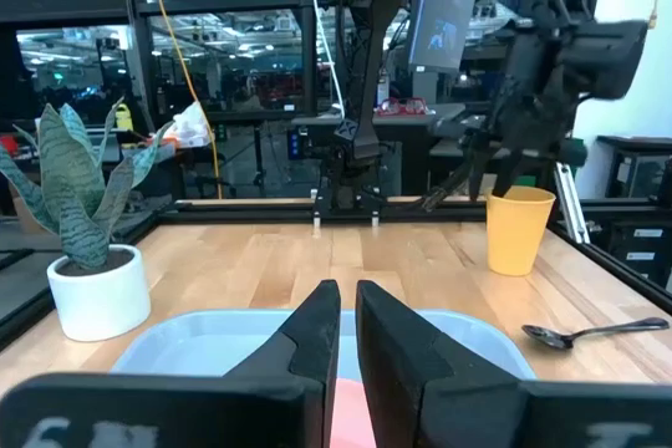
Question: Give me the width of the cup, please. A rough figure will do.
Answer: Approx. 70mm

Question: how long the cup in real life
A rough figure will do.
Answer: Approx. 123mm

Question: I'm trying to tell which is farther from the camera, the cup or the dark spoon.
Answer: The cup

